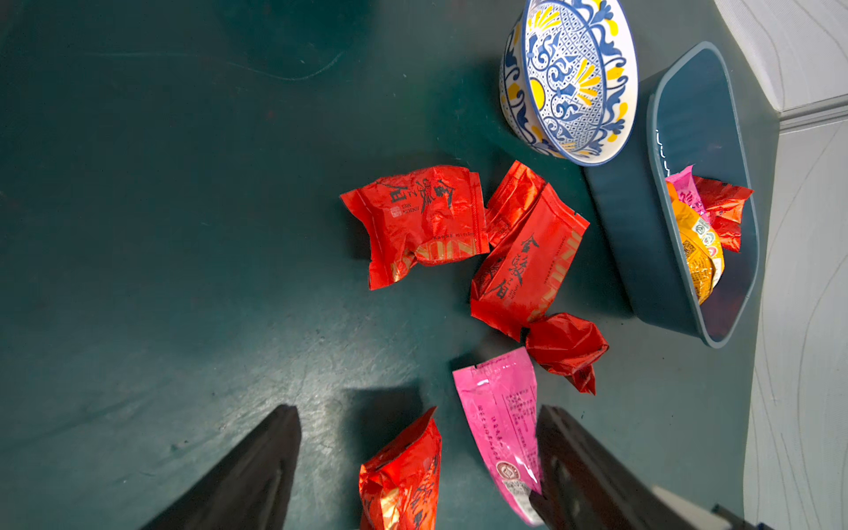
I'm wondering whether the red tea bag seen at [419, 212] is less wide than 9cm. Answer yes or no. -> yes
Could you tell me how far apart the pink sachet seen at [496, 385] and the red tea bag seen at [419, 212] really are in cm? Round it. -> ~13cm
